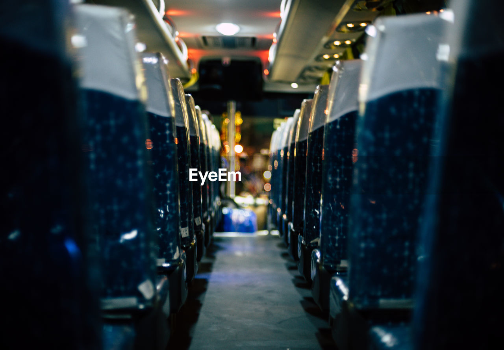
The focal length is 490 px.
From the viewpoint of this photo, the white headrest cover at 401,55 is 1.15 meters away.
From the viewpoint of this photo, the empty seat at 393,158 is 1.21 meters away.
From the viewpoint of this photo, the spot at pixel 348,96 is 1.61 meters away.
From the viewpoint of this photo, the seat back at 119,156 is 1.18 meters away.
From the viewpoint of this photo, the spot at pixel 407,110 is 1.20 meters away.
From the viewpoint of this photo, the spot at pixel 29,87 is 0.85 meters away.
